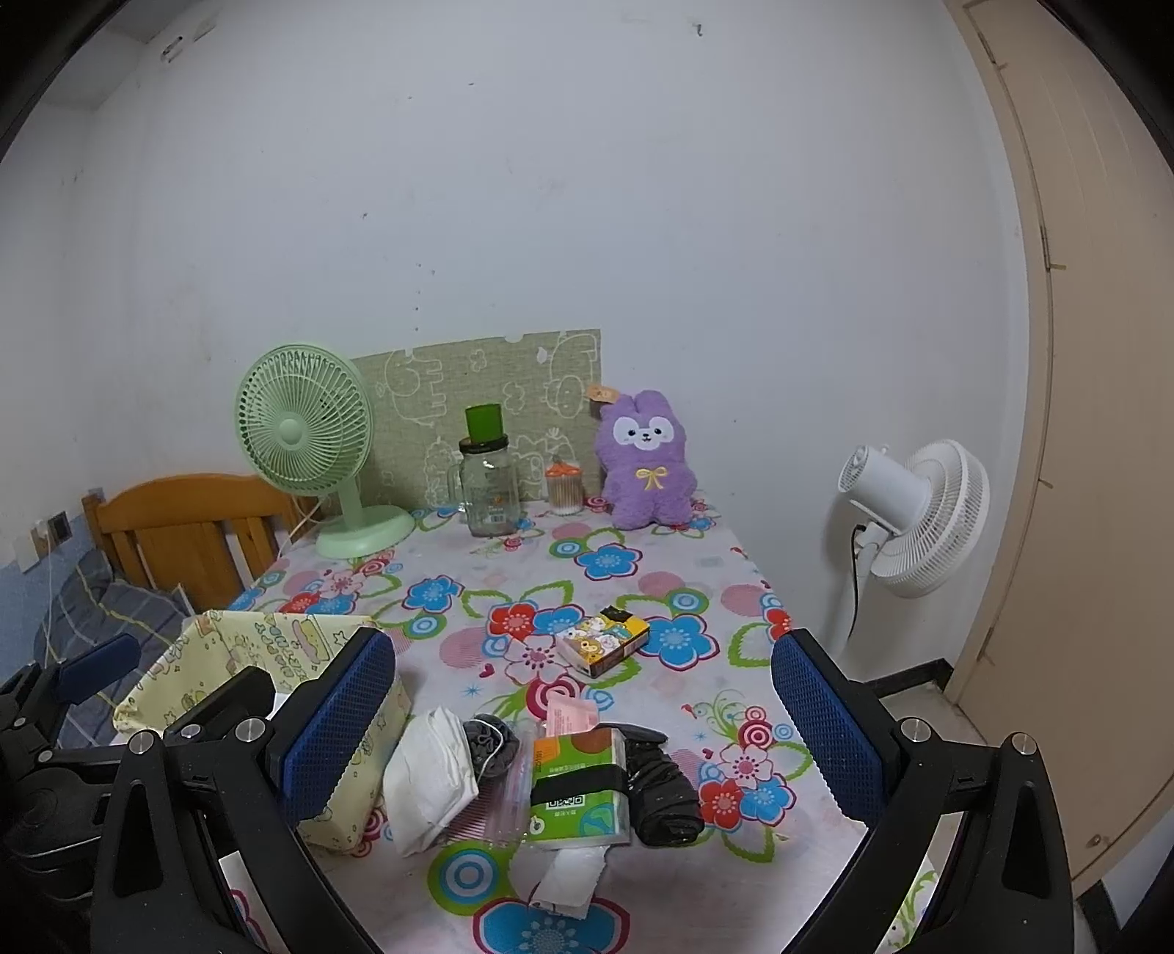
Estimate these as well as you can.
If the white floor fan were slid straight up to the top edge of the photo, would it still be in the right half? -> Yes.
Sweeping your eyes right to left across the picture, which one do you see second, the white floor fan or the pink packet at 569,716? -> The pink packet.
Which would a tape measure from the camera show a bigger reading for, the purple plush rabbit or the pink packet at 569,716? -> The purple plush rabbit.
